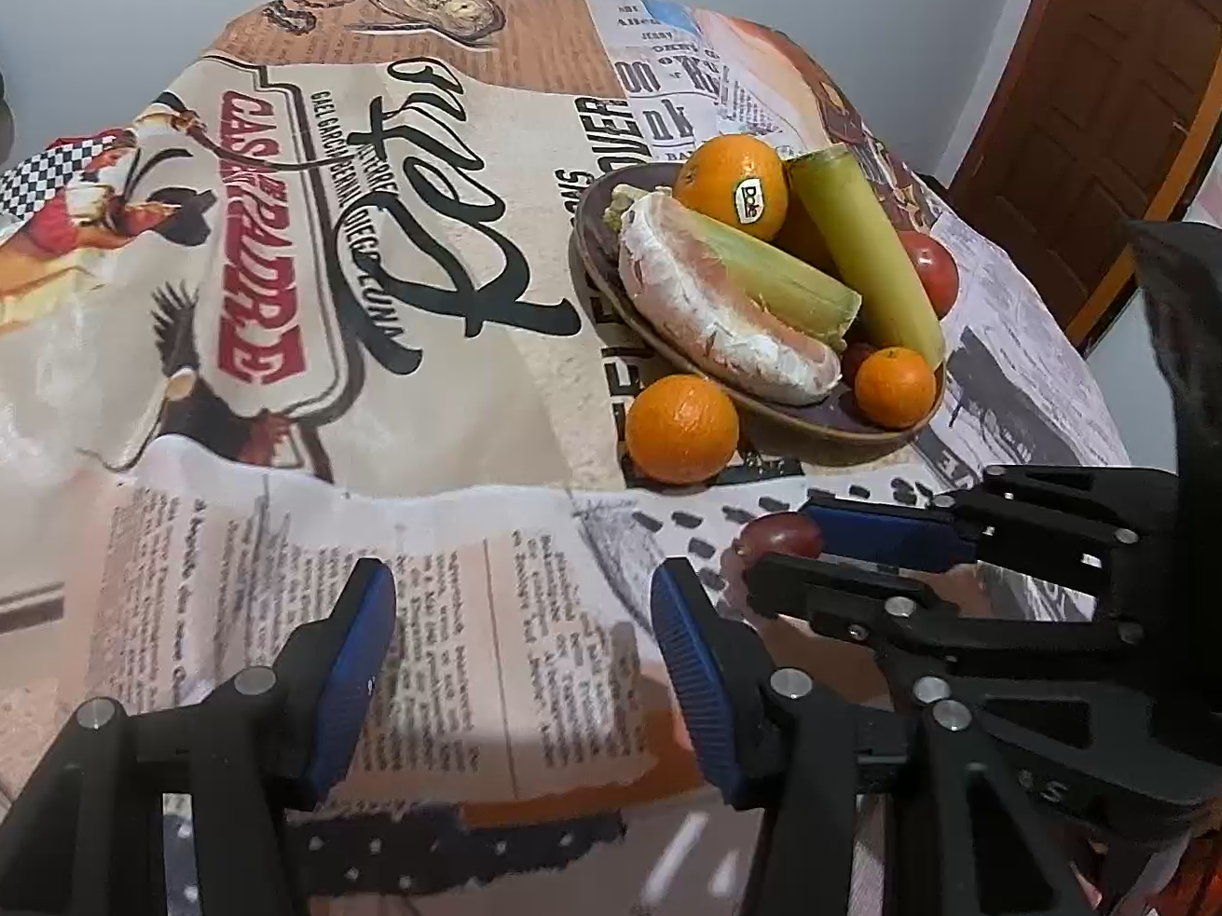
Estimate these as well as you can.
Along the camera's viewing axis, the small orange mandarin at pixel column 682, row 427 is 0.169 meters out.
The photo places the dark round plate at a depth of 0.198 meters.
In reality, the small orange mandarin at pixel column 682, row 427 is 0.037 meters wide.
